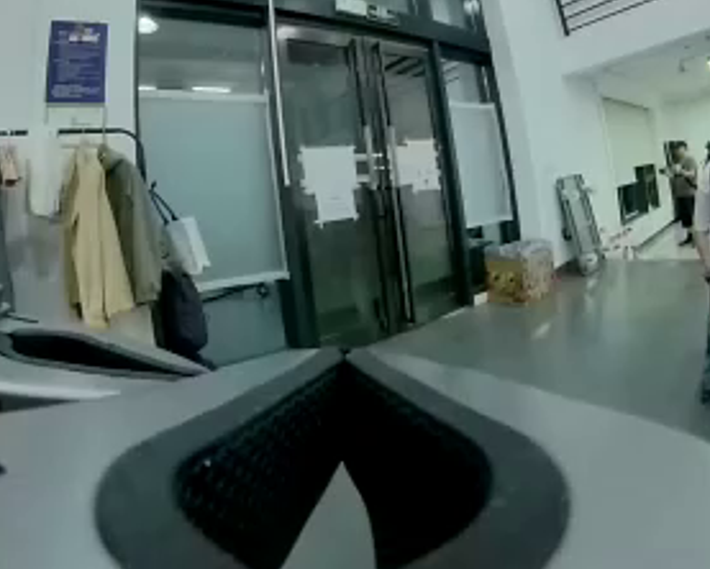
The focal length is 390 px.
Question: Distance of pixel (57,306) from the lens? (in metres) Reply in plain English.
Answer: Relative to the camera, pixel (57,306) sits at a depth of 1.68 meters.

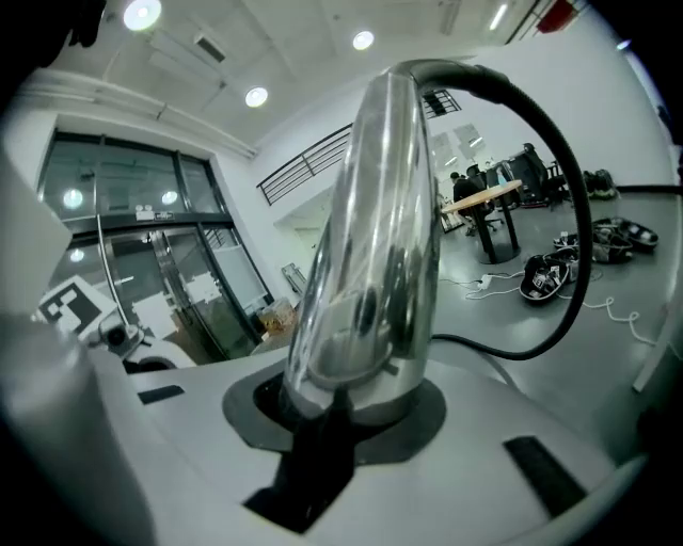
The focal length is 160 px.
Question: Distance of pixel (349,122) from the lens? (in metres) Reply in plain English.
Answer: Relative to the camera, pixel (349,122) sits at a depth of 3.57 meters.

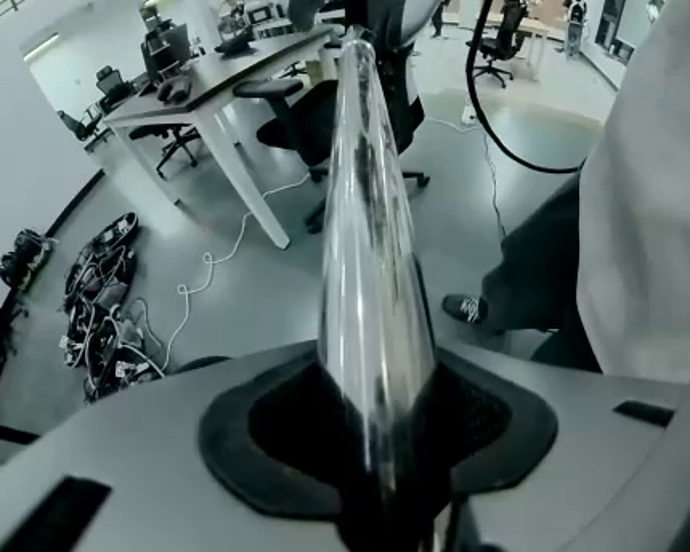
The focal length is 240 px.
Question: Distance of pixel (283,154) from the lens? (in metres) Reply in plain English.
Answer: Relative to the camera, pixel (283,154) sits at a depth of 1.62 meters.

